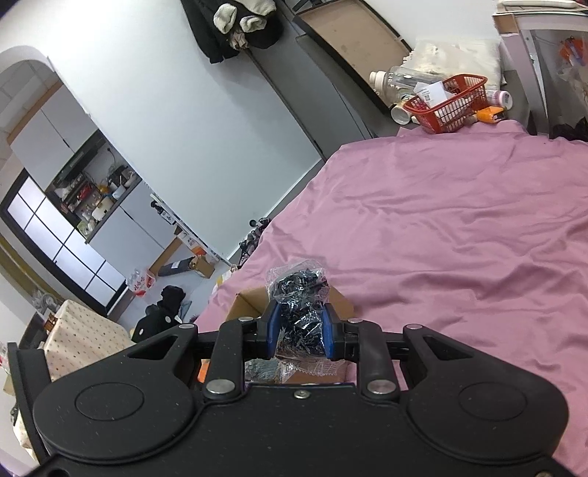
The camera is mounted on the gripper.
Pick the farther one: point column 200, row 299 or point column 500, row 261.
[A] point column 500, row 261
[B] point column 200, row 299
[B] point column 200, row 299
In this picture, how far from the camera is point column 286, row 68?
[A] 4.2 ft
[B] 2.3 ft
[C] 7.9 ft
[A] 4.2 ft
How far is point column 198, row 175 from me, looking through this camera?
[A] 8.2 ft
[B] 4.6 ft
[B] 4.6 ft
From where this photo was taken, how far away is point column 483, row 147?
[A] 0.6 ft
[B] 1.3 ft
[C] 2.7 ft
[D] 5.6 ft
[B] 1.3 ft
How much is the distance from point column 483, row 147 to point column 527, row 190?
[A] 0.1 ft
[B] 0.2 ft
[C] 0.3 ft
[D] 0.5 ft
[D] 0.5 ft
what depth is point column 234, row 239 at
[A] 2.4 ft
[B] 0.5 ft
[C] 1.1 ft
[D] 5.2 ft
[D] 5.2 ft
